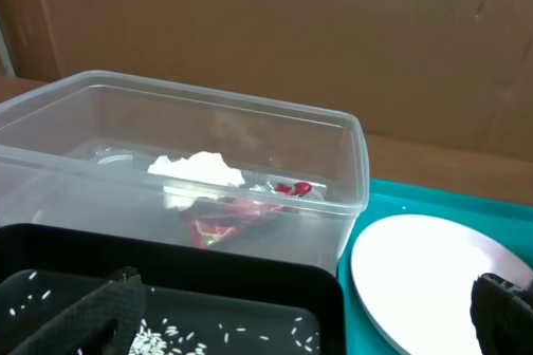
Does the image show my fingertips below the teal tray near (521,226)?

yep

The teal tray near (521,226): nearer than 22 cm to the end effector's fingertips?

nope

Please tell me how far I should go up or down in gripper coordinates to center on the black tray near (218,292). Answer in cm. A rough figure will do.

down by 14

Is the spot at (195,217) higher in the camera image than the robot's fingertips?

yep

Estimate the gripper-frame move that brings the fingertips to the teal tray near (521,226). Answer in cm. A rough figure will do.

right by 27, down by 19, forward by 29

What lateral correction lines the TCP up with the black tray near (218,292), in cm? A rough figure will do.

left by 7

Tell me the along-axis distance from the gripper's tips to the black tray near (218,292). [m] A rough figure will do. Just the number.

0.13

